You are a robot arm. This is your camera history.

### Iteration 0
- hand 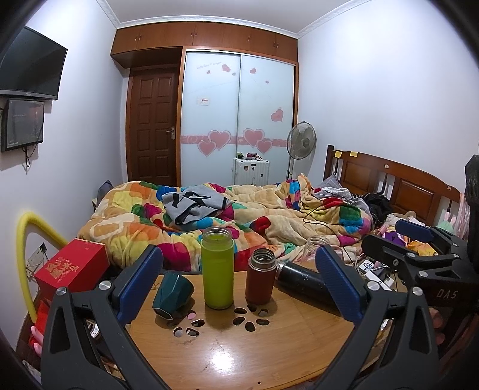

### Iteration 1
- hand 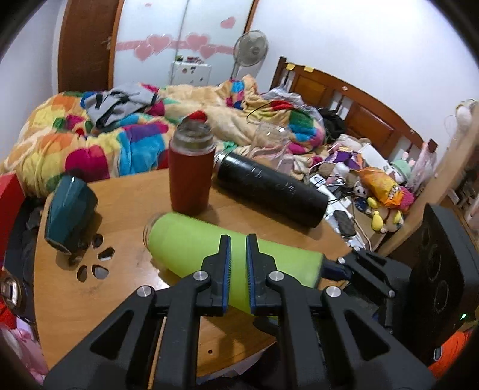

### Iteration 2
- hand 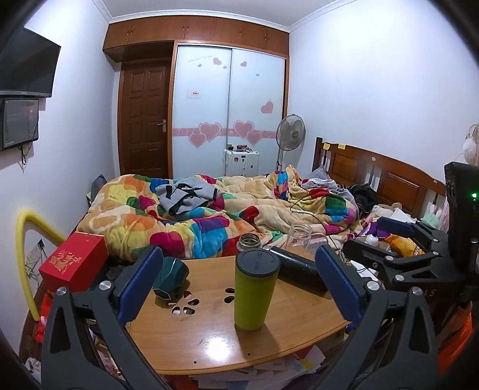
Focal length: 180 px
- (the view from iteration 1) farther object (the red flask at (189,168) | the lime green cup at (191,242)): the red flask
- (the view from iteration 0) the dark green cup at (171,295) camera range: 0.29 m
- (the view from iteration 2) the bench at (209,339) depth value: 0.27 m
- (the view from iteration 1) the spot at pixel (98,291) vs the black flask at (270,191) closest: the spot at pixel (98,291)
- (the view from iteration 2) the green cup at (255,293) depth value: 0.24 m
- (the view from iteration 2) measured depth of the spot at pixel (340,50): 1.18 m
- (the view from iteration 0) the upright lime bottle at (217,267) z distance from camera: 0.31 m
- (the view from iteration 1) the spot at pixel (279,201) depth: 0.29 m
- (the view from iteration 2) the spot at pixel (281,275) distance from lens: 0.45 m
